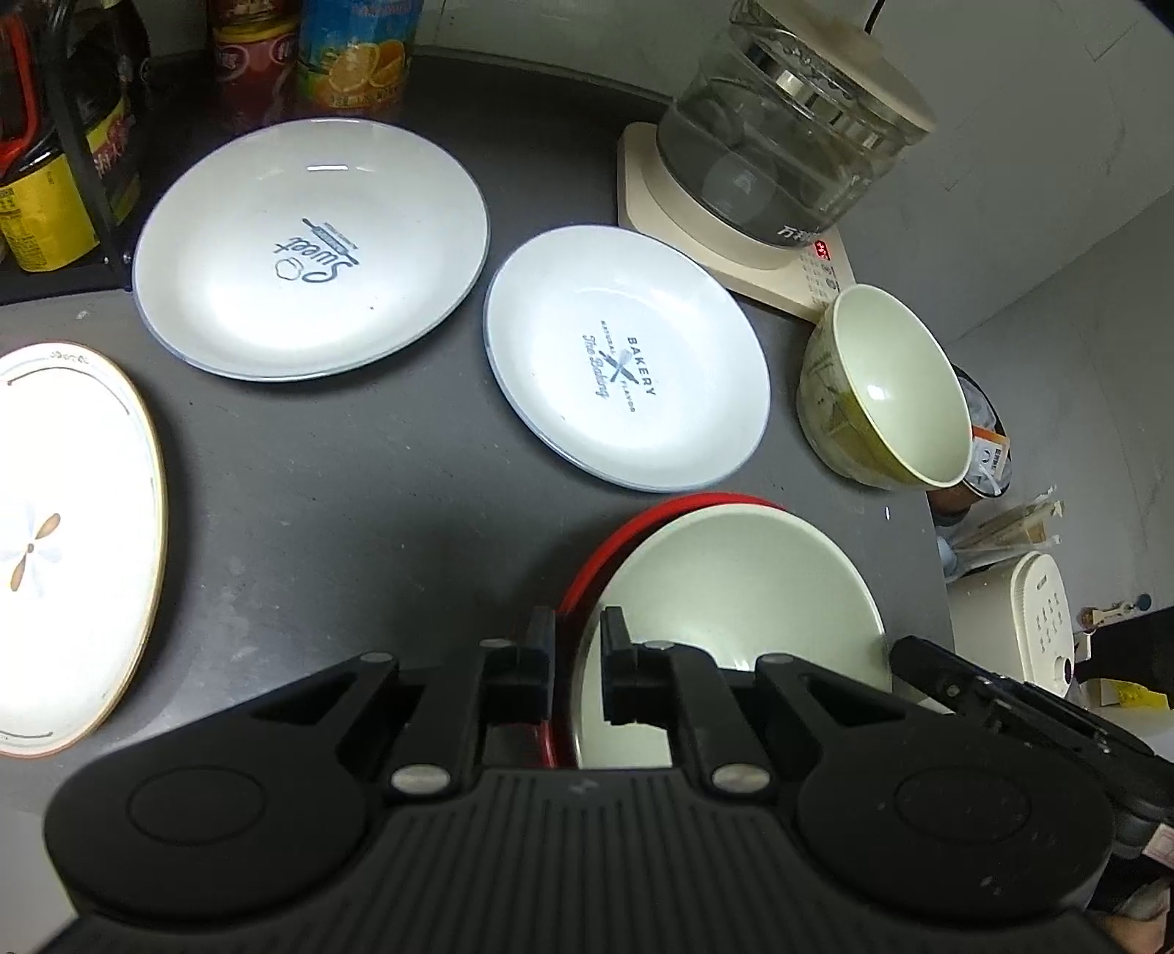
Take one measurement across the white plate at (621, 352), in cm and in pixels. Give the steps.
Actual size ≈ 16.8 cm
Opposite edges: (503, 265), (752, 452)
Size in pixels = sqrt((752 - 503)^2 + (452 - 265)^2) = 311 px
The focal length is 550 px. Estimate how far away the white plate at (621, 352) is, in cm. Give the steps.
Distance from the camera = focal length * actual size / size in pixels = 550 * 16.8 / 311 = 29.7 cm
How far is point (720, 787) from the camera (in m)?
0.06
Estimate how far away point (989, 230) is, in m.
0.53
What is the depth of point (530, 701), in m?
0.10
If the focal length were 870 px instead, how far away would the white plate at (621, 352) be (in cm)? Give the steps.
Distance from the camera = focal length * actual size / size in pixels = 870 * 16.8 / 311 = 47.0 cm
